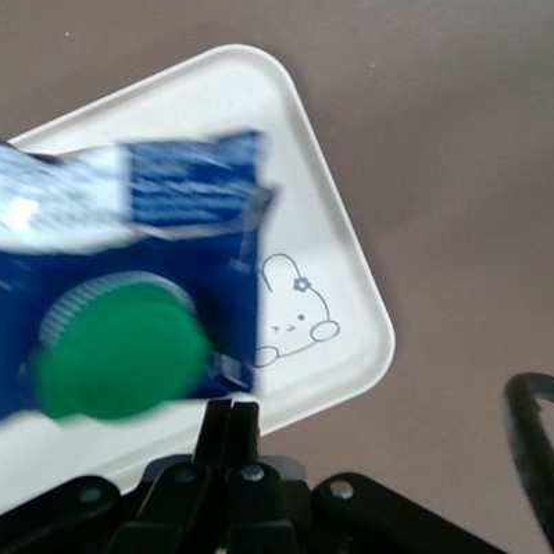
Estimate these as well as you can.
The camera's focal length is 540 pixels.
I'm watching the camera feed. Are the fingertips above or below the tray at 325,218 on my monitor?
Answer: In the photo, the fingertips are below the tray at 325,218.
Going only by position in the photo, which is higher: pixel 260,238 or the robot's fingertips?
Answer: Pixel 260,238 is higher in the photo.
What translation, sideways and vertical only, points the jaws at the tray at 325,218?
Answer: Shift it 4.7 cm to the right and 5.1 cm up.
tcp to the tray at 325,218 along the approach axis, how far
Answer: I'd say 16.0 cm.
